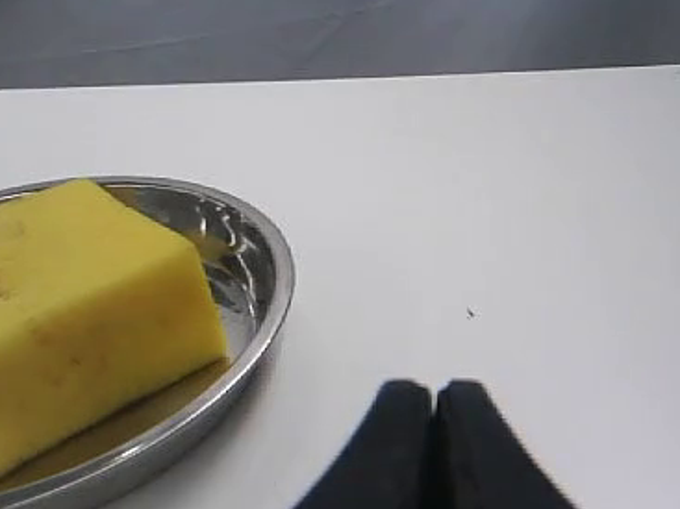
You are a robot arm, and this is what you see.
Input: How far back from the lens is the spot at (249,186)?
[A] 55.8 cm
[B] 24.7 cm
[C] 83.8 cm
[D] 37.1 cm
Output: [A] 55.8 cm
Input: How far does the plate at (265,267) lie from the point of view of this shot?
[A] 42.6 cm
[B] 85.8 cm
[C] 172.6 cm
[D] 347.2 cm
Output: [A] 42.6 cm
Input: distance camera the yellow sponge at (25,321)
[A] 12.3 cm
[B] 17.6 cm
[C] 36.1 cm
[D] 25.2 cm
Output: [C] 36.1 cm
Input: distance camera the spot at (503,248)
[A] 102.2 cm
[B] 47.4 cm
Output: [B] 47.4 cm
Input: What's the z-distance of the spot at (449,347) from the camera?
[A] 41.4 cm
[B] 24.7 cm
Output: [A] 41.4 cm
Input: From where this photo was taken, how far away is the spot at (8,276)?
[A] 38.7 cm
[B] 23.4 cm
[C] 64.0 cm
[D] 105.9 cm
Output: [A] 38.7 cm
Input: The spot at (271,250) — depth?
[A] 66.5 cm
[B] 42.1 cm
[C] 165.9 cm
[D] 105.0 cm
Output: [B] 42.1 cm
